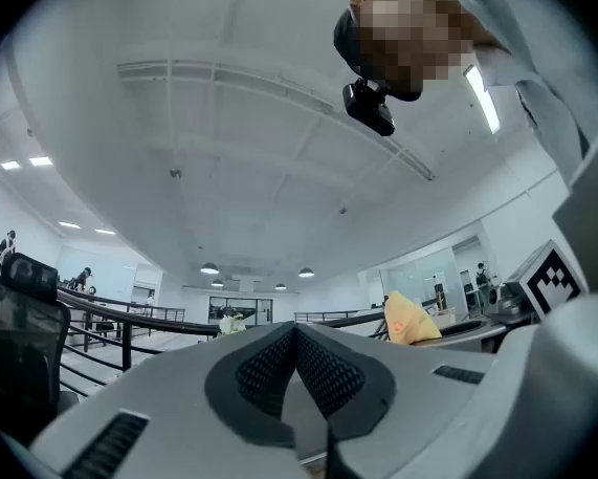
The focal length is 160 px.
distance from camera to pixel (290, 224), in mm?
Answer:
It's 4567 mm away.
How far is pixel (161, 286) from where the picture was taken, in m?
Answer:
I'd estimate 4.049 m.
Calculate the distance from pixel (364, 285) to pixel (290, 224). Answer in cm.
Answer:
approx 303.6 cm
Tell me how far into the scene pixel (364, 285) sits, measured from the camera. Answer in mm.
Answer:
It's 4738 mm away.
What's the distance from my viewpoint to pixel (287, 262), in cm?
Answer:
681.5 cm, roughly.
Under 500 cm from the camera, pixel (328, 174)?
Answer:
Yes
